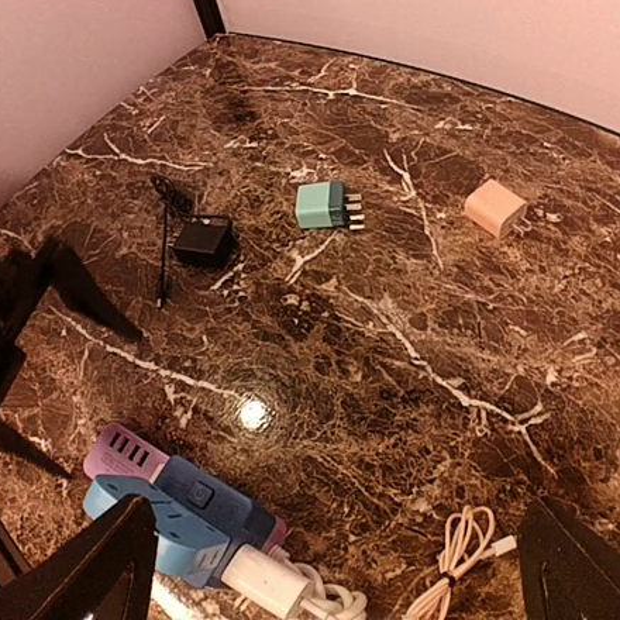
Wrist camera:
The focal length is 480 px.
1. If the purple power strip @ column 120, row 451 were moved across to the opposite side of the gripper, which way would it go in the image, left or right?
Right.
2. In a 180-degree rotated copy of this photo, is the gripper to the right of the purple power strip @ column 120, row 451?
No.
